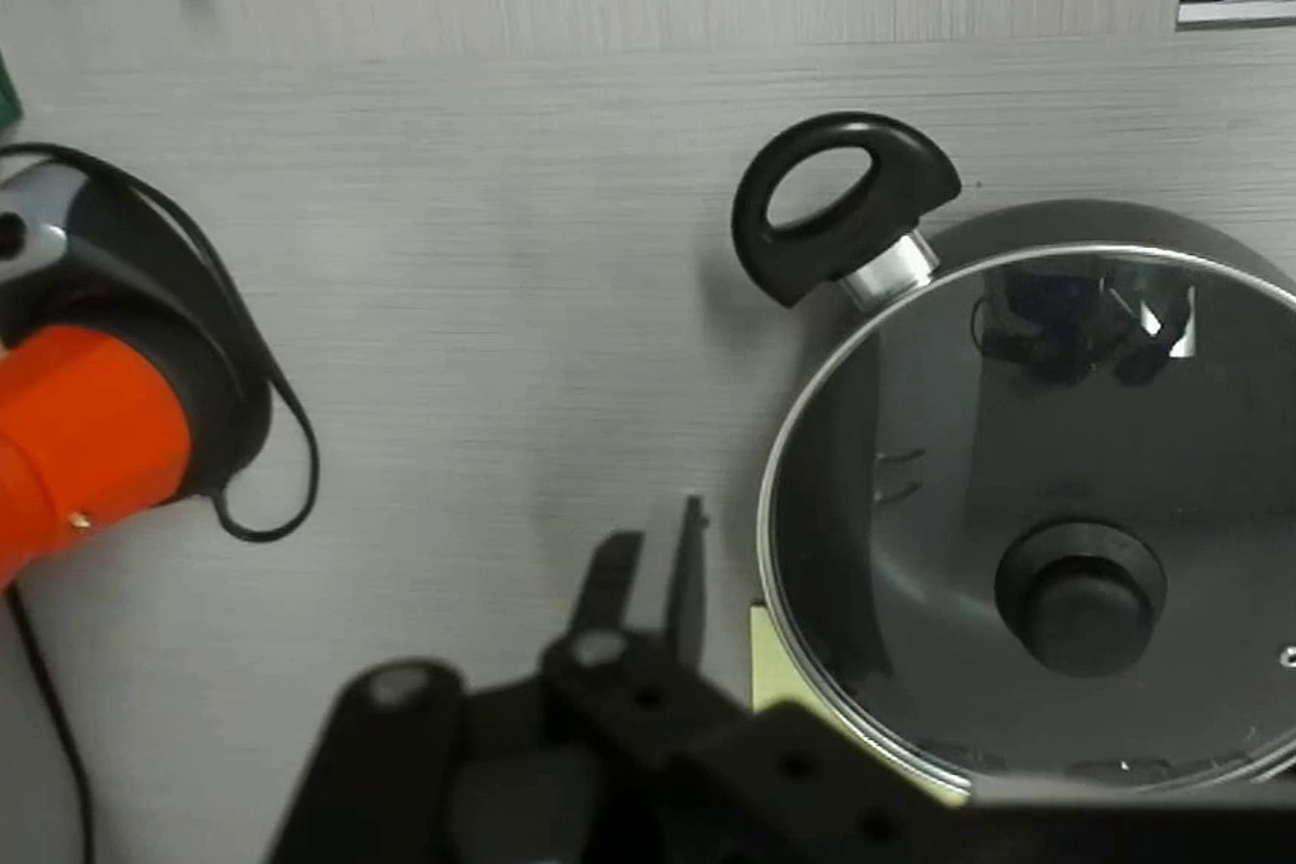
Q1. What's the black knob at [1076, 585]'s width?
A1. 5.7 cm.

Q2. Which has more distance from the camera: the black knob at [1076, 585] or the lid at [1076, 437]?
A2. The lid.

